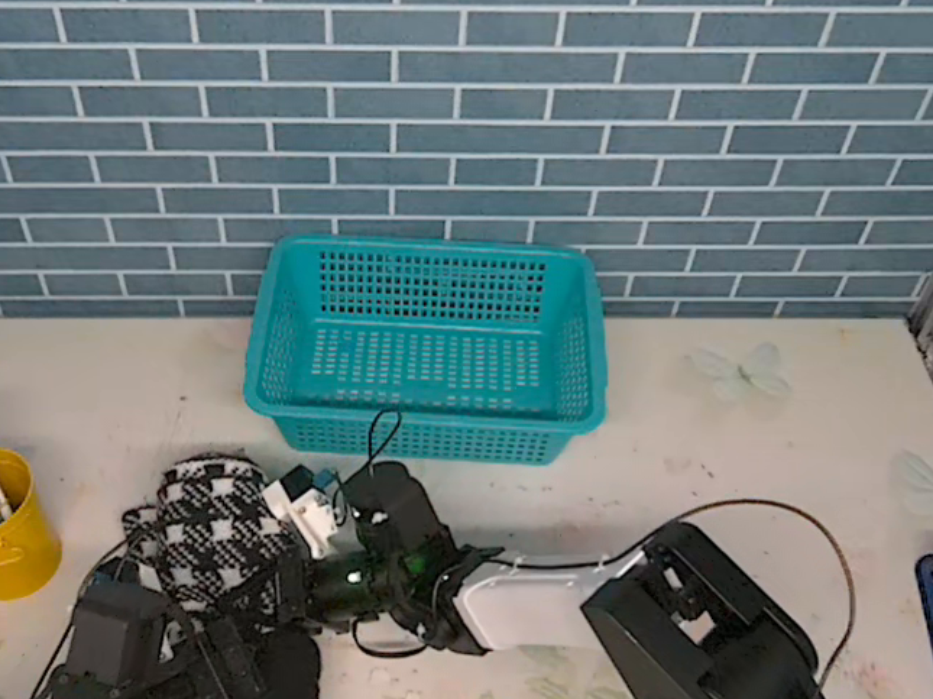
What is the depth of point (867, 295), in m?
1.248
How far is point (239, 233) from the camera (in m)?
1.171
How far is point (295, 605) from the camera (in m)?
0.884
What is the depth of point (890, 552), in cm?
104.3
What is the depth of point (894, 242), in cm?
119.1
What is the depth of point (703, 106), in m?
1.056
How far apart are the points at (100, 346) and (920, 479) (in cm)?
90.1
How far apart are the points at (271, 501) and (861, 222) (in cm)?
72.2
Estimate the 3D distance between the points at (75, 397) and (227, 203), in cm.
27.3
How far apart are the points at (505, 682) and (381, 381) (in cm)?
37.4
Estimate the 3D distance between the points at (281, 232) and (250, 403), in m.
0.237
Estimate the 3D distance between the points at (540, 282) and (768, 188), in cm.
25.8
